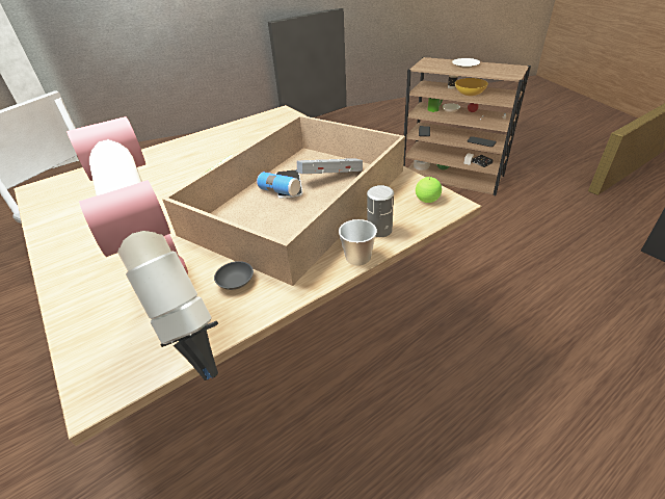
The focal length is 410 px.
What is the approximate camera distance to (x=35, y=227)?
118.6cm

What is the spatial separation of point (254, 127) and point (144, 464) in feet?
4.23

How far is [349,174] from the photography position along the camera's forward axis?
51.82 inches

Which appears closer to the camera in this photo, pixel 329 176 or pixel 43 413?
pixel 329 176

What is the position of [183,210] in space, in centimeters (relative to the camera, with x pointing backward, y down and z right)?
(-101.4, -9.7, -37.2)

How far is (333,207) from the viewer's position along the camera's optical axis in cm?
98.7

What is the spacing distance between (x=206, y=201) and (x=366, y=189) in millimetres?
455

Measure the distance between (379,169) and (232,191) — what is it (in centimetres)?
44.9

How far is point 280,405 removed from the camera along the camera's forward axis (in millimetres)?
1498

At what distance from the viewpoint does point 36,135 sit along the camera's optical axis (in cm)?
175.2

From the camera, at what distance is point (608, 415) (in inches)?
55.26

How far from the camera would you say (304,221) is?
3.696 ft

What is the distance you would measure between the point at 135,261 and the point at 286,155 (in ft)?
3.02

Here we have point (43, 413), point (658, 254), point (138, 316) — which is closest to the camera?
point (138, 316)

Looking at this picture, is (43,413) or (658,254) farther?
(658,254)

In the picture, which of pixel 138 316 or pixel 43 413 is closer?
pixel 138 316

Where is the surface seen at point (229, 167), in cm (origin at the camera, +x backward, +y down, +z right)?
(-119.4, -23.9, -30.3)

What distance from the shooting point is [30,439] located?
4.766 ft

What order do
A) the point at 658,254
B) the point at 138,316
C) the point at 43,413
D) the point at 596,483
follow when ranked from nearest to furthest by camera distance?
1. the point at 138,316
2. the point at 596,483
3. the point at 43,413
4. the point at 658,254

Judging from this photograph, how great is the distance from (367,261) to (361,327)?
83.4 centimetres

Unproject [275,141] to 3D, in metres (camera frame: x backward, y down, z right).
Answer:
(-1.338, -0.354, -0.186)

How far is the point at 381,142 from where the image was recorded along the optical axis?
1288 mm

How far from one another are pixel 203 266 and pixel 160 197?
1.324 ft
